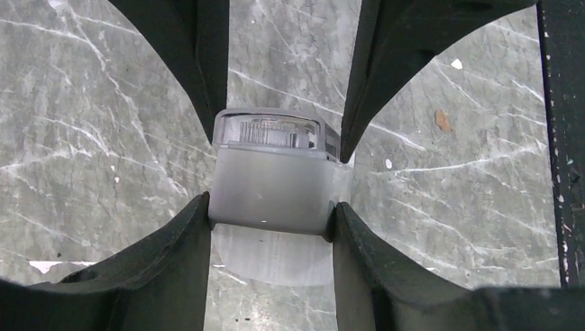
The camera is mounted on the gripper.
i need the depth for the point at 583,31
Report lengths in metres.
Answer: 0.331
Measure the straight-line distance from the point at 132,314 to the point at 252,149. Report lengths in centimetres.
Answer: 6.9
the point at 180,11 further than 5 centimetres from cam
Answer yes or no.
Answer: Yes.
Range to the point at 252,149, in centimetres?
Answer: 12.7
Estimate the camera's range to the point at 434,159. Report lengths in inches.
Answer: 12.6
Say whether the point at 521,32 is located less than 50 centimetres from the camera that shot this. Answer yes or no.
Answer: Yes.
